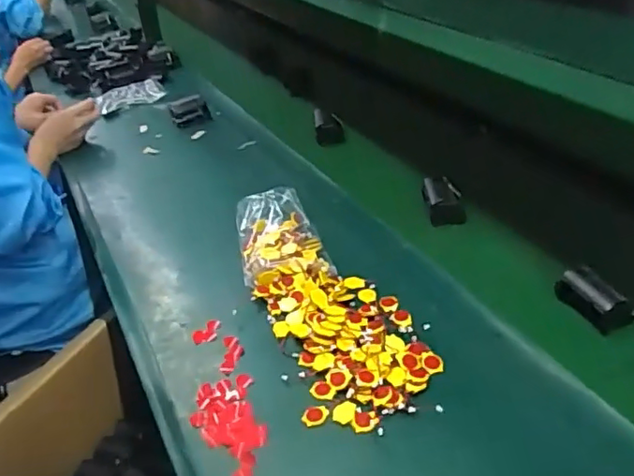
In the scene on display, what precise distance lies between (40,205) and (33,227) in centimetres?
3.6

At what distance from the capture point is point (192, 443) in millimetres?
530

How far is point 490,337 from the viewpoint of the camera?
60.0cm

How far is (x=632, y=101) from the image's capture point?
113.0 cm

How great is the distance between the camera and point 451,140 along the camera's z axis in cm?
108.4

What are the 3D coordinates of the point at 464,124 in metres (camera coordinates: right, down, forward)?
(0.274, -0.213, 1.109)

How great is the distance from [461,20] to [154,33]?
35.53 inches

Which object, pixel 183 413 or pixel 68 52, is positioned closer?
pixel 183 413

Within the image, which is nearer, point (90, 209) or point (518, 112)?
point (90, 209)

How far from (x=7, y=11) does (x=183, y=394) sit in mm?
1810

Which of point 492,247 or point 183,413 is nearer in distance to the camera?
point 183,413

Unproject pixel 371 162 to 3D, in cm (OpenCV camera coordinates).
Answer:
(8.7, -12.2, 94.8)

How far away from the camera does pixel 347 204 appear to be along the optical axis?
2.777 feet

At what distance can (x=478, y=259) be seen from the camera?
0.728 meters

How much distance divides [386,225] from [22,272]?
0.632 metres

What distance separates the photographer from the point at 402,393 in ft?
1.818

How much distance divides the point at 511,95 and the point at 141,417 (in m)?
0.878

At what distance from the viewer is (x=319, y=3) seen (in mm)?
1982

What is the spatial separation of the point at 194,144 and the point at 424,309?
2.004ft

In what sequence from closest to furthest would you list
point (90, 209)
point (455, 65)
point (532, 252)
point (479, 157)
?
point (532, 252), point (90, 209), point (479, 157), point (455, 65)

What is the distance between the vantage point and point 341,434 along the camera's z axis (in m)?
0.528

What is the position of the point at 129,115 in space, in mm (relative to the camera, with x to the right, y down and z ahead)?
(-397, -259, 1213)

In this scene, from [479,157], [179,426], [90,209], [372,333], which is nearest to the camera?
[179,426]
